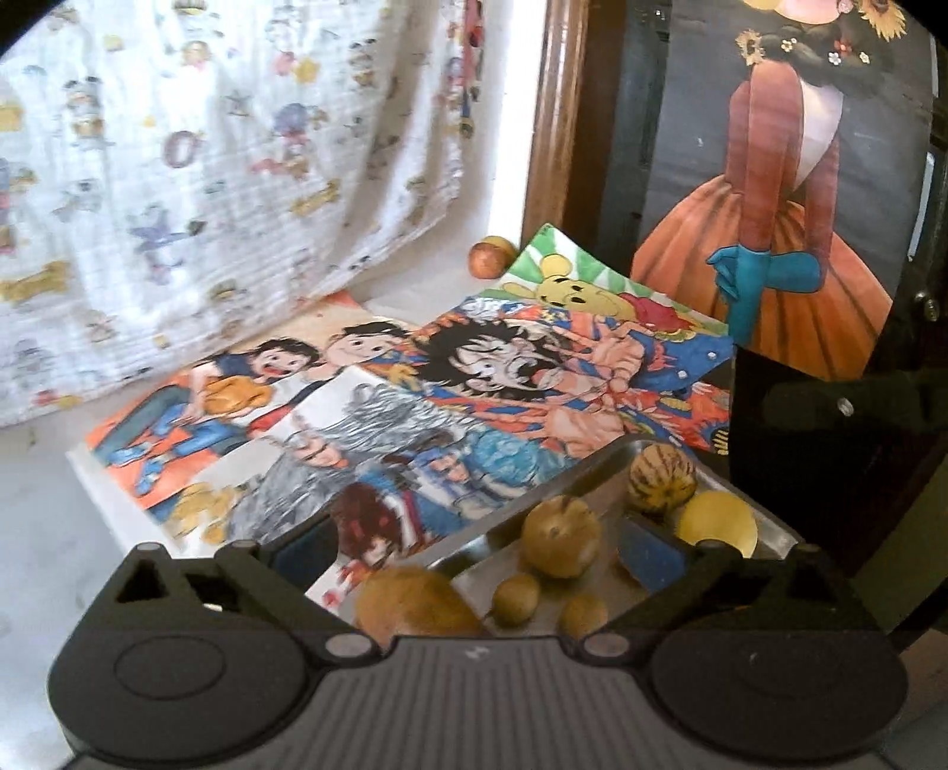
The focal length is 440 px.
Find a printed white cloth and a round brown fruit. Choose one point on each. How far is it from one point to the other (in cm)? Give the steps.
Printed white cloth: at (208, 178), depth ≈ 29.5 cm
Round brown fruit: at (560, 536), depth ≈ 24.6 cm
Gap across the image ≈ 40.1 cm
Depth gap = 29.5 - 24.6 = 4.9 cm
Total distance = √(gap across the image² + depth gap²) = √(40.1² + 4.9²) = 40.4 cm
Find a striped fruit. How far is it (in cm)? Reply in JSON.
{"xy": [661, 486], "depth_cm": 28.8}
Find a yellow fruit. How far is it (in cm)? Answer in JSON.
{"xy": [717, 525], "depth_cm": 24.6}
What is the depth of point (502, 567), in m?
0.262
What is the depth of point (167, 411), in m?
0.338
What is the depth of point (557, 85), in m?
0.573
